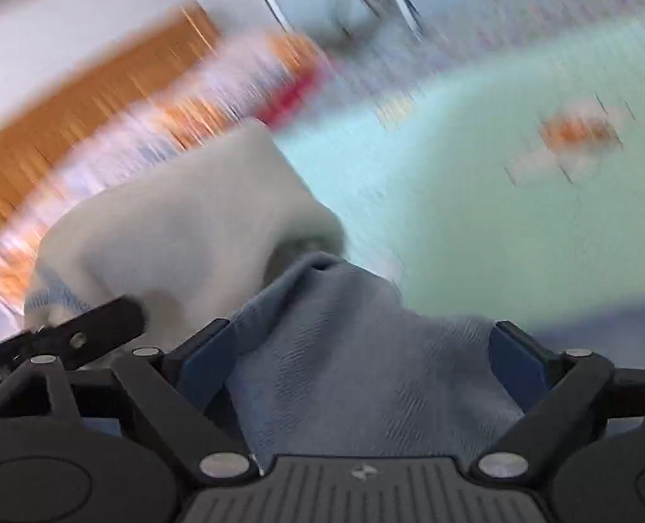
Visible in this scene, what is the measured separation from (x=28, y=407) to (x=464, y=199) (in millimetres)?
514

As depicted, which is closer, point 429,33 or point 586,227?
point 586,227

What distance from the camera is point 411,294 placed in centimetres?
45.7

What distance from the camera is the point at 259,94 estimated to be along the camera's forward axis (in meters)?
1.327

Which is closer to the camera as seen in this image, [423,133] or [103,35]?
[423,133]

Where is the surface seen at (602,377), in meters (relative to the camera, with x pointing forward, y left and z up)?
(0.073, -0.050, -0.022)

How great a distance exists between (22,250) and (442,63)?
977 mm

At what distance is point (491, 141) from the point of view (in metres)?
0.593

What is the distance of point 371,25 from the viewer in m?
2.355

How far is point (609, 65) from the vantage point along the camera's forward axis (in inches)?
22.33

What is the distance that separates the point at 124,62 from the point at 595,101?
1509 millimetres

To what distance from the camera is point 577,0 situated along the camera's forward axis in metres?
0.856

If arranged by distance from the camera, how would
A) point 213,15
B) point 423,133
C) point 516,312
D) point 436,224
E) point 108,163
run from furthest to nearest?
point 213,15, point 108,163, point 423,133, point 436,224, point 516,312

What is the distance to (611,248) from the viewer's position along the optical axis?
1.132ft

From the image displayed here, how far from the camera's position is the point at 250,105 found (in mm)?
1291

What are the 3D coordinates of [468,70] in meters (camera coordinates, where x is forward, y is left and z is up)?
(0.857, -0.288, 0.380)

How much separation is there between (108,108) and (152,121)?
45.5 cm

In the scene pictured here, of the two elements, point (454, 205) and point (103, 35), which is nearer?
point (454, 205)

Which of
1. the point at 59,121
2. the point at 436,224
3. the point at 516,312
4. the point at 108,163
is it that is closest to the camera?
the point at 516,312

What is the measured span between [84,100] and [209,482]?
62.03 inches

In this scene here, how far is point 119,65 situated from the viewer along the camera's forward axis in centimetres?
144.9

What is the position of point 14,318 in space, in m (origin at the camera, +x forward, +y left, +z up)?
(0.672, 0.519, -0.107)

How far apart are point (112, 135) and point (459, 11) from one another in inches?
43.20
